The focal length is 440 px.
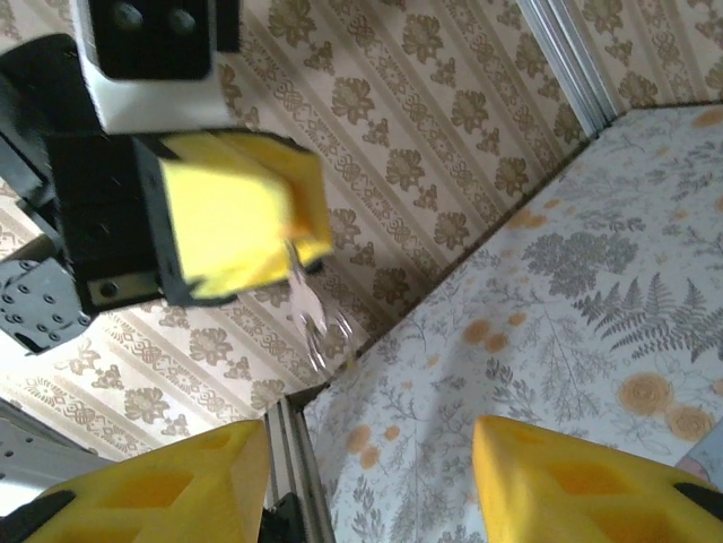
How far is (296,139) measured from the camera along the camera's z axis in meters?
0.658

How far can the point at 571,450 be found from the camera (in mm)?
73

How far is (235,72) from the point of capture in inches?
24.05

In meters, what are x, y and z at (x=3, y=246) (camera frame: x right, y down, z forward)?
(-0.497, -0.035, 0.600)

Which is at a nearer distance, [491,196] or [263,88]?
[263,88]

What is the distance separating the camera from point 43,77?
0.668ft

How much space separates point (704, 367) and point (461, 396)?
0.756ft

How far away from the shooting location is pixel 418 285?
2.554 feet

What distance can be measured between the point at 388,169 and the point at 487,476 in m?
0.654

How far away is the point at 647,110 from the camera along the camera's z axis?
26.17 inches

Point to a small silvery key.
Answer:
(308,315)

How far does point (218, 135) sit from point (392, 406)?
18.47 inches

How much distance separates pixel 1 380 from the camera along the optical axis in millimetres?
641

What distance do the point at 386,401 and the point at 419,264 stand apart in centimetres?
27.0

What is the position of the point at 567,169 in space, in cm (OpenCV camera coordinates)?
(32.2, -16.2, 69.5)

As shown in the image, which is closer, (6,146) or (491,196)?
(6,146)

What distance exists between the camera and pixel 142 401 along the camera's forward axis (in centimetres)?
70.3

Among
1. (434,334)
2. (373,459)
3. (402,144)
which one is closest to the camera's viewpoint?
(373,459)
